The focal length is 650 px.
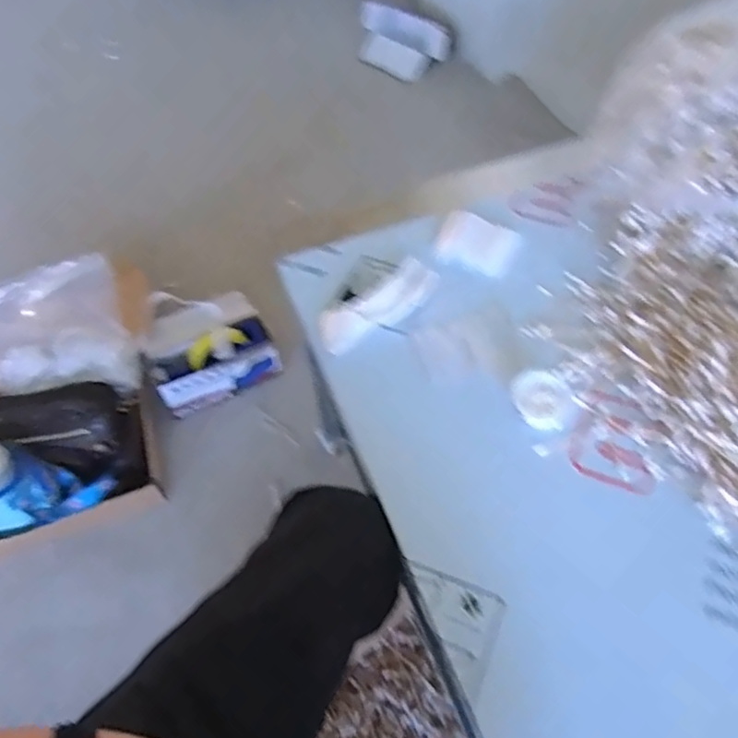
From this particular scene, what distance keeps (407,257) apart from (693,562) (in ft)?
1.342

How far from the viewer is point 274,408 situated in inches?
45.63

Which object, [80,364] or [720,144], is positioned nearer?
[720,144]

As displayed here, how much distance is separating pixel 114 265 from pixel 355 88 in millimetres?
809

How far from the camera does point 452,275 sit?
705mm

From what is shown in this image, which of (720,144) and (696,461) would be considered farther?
(720,144)

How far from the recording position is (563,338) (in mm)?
668

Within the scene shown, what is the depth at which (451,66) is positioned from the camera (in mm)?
1725

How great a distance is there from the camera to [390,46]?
1734mm

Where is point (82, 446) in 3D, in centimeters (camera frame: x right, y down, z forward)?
(-44.8, 12.2, 101.7)

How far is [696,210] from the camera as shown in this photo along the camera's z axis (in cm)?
65.6

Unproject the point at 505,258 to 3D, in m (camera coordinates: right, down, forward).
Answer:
(0.154, -0.123, 0.721)

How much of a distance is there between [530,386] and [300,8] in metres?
1.600

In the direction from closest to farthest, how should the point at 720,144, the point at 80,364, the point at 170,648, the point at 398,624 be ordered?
the point at 170,648, the point at 720,144, the point at 398,624, the point at 80,364

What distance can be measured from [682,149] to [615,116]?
0.314 ft

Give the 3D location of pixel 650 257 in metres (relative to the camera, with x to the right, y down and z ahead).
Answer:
(0.300, -0.118, 0.683)

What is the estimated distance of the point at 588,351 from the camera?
2.147ft

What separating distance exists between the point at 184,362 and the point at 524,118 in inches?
42.18

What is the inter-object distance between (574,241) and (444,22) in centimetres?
134.7

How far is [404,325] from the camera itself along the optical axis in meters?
0.668

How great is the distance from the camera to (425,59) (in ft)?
5.674

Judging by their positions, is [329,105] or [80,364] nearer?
[80,364]

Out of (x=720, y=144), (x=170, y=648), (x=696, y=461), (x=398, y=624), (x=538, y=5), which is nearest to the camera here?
(x=170, y=648)
